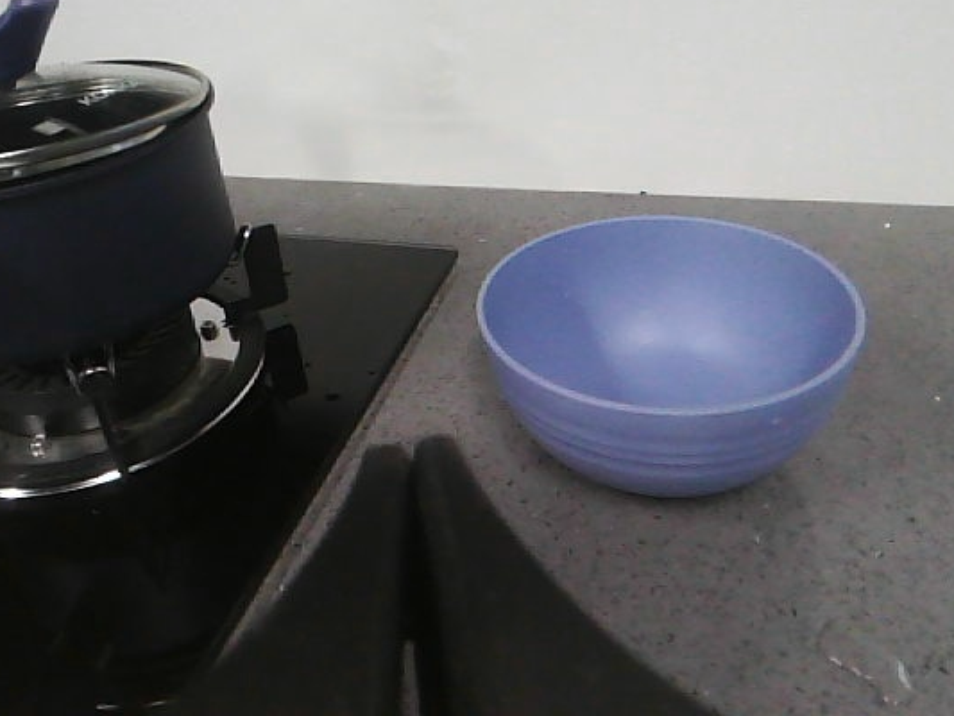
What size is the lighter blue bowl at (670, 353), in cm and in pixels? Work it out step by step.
Actual size ≈ 12.7 cm
Edge pixels: (491, 356), (856, 356)
Apparent size = 856 - 491 = 365 px
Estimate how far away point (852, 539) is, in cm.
33.1
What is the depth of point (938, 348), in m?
0.427
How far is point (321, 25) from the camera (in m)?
0.622
